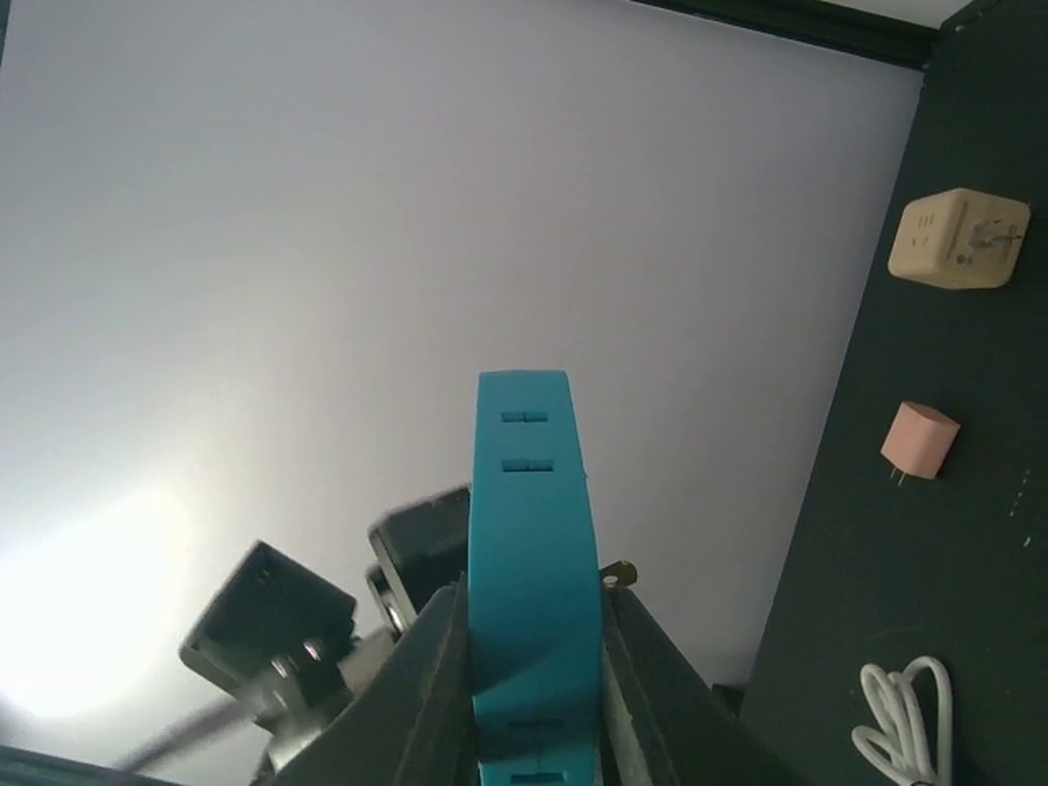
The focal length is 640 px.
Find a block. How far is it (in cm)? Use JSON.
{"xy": [528, 541], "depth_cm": 8.3}
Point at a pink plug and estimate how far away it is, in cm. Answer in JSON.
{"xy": [917, 442], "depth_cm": 44.7}
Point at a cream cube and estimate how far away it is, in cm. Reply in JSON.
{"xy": [960, 239], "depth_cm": 42.1}
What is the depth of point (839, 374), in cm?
70.4
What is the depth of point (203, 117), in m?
0.68
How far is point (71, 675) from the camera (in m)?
0.77
